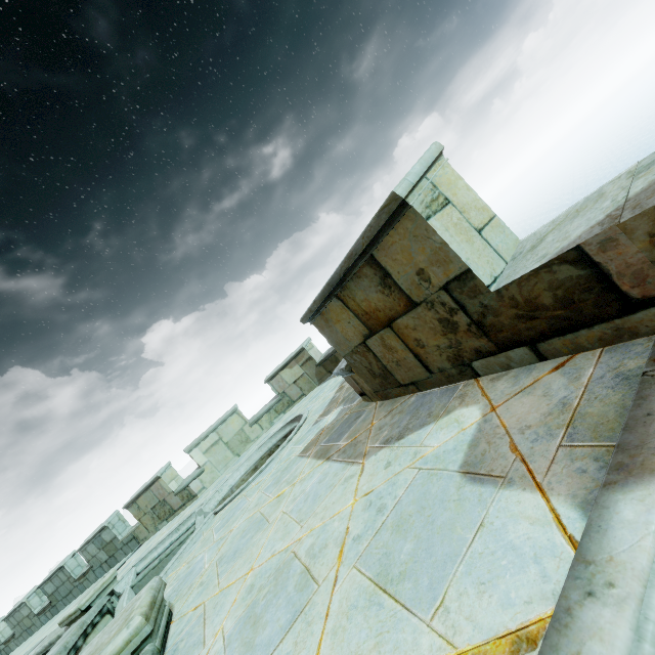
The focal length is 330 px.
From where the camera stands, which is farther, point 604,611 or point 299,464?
point 299,464

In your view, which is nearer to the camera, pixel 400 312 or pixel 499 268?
pixel 499 268

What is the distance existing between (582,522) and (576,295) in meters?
1.13

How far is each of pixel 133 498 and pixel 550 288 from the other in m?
13.9

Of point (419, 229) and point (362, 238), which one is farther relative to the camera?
point (362, 238)

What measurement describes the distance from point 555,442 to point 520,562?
0.58 metres

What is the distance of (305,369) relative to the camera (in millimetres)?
11789

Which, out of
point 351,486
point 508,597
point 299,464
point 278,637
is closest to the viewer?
point 508,597

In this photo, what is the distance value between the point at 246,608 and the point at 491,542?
6.53 ft

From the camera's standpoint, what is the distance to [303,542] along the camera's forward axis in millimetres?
2529

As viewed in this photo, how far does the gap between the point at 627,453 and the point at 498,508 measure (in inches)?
22.0

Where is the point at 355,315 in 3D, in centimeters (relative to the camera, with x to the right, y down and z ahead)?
(29, -12, 333)

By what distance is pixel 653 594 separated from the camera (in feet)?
2.58

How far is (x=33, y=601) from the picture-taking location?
14531 millimetres

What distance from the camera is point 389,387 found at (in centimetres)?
376

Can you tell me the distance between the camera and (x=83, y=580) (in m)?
13.0

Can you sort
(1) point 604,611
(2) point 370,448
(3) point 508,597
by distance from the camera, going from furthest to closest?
1. (2) point 370,448
2. (3) point 508,597
3. (1) point 604,611

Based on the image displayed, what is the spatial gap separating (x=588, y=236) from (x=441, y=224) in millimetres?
795

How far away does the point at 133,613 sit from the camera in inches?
114

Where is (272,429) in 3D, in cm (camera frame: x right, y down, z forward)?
(-186, 346, 1112)

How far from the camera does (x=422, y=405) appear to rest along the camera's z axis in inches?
119

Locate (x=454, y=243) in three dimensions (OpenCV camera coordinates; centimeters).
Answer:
(82, -54, 210)

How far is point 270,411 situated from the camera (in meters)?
12.2
